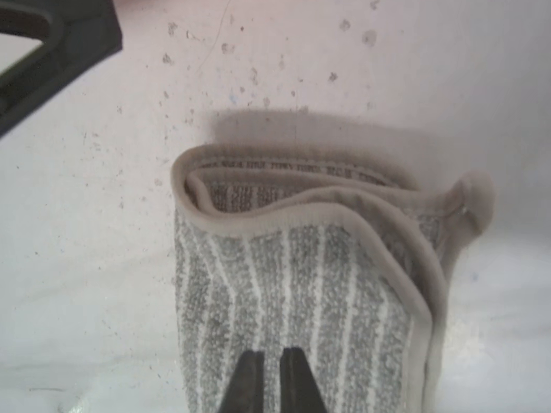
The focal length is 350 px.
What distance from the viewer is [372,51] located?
0.414 ft

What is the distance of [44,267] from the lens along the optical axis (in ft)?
0.765

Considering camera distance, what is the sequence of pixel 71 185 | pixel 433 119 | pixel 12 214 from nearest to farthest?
pixel 433 119
pixel 71 185
pixel 12 214

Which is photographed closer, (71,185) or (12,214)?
(71,185)

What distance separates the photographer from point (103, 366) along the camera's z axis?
0.755 feet

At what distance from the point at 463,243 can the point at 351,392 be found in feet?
0.214

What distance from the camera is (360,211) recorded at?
0.122m

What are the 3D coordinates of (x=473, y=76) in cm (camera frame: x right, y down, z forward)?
(6.7, -4.1, 11.6)

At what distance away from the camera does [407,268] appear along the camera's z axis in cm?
12.0

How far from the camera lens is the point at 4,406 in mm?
291

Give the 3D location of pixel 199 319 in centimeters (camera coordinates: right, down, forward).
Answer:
(-3.2, 4.4, 15.6)

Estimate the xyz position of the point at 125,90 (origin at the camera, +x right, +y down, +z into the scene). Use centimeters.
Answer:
(-7.7, -5.6, 17.5)

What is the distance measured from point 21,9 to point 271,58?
8.8 cm

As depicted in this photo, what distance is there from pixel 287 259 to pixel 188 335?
61 millimetres

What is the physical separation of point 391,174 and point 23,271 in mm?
245

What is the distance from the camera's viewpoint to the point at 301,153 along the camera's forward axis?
14.6 centimetres

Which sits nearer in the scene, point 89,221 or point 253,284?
point 253,284

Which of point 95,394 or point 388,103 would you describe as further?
point 95,394

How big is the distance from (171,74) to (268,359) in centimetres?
12.5

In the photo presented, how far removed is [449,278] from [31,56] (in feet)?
0.448

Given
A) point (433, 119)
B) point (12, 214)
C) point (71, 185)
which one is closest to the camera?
point (433, 119)

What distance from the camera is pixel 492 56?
0.369 feet

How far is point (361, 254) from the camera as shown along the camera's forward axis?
12.0 cm
